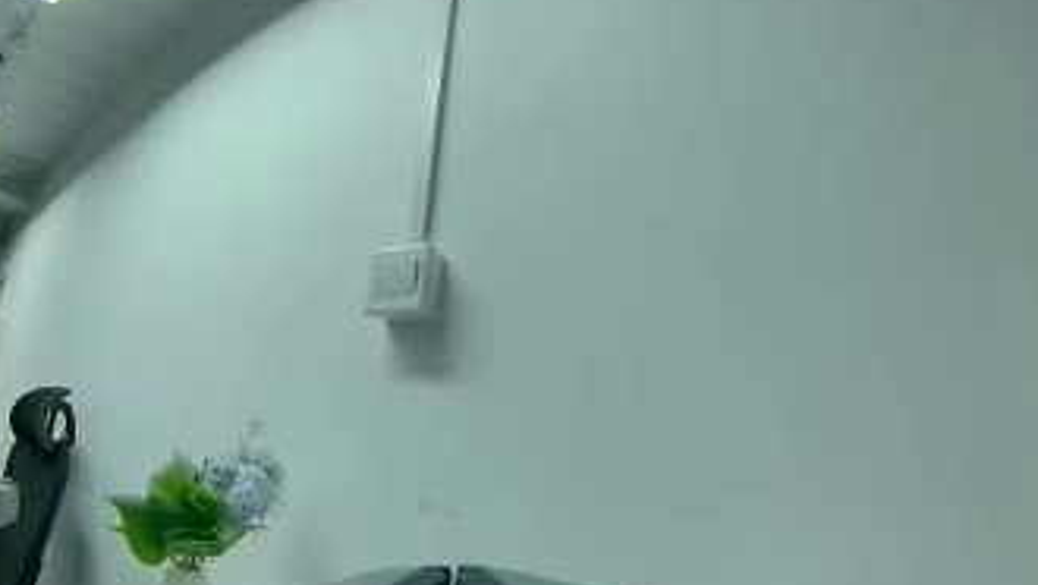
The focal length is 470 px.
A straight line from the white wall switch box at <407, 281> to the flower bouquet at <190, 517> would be 36.6 centimetres long.
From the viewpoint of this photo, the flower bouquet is 45.2 centimetres away.
